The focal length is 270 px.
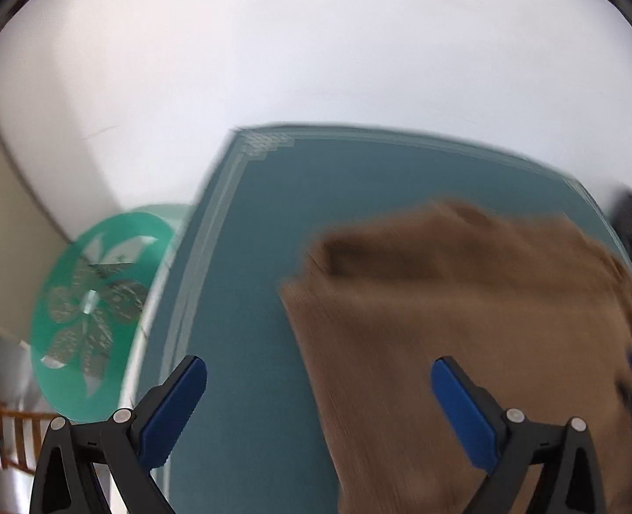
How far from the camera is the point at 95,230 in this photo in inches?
19.83

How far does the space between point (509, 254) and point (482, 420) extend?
0.207 m

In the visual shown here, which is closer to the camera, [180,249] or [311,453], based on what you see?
[311,453]

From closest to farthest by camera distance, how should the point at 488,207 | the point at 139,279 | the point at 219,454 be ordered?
1. the point at 219,454
2. the point at 488,207
3. the point at 139,279

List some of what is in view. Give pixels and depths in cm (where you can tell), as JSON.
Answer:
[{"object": "mat", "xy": [244, 296], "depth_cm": 21.2}, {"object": "green round glass table", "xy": [91, 305]}, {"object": "wooden chair", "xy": [8, 441]}]

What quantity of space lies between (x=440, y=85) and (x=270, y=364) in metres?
0.433

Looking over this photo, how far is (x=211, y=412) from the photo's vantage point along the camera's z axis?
0.151 m

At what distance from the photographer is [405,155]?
0.358 meters

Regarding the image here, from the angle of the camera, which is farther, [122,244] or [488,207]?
[122,244]

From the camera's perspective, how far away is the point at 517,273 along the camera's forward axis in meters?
0.199

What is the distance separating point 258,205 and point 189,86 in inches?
9.85

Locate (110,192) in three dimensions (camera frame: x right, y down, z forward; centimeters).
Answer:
(-46.7, -16.0, 47.0)

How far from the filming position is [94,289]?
0.411 m

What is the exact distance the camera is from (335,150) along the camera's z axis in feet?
1.179

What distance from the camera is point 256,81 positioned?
0.329 m

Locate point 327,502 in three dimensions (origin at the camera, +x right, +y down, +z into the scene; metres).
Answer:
(0.006, 0.152, 0.115)

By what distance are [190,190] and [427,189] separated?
17.28 inches

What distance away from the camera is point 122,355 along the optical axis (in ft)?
1.141
